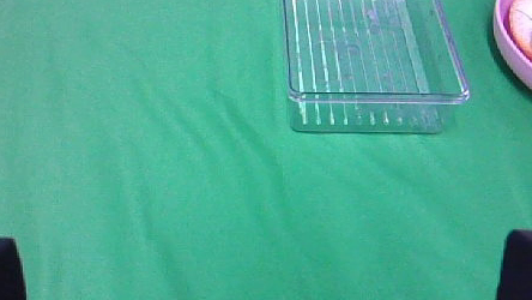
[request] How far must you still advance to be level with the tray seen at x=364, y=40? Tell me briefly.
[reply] 427 mm along the approach axis.
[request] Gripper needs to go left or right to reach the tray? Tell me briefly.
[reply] Right, that's it.
